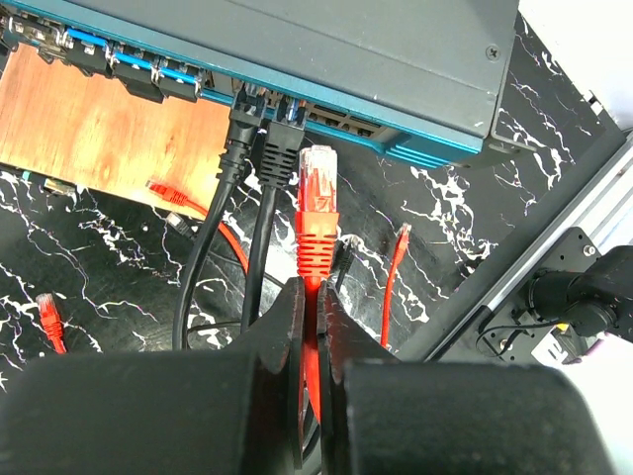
1. Where along the depth axis is the spot at pixel (286, 114), counting from the camera (cm)? Just the number.
13.5
2. Where along the depth axis is the spot at pixel (388, 346), counting from the camera (cm)? Just the number.
8.4
3. Where along the depth axis is the spot at pixel (268, 133), counting from the camera (cm)? Just the number.
13.5
4. Where along the depth axis is the spot at pixel (470, 357), counting from the camera (cm)? Just the number.
46.8
5. Where along the depth axis is the spot at pixel (265, 332), counting from the camera (cm)? Just the number.
9.2
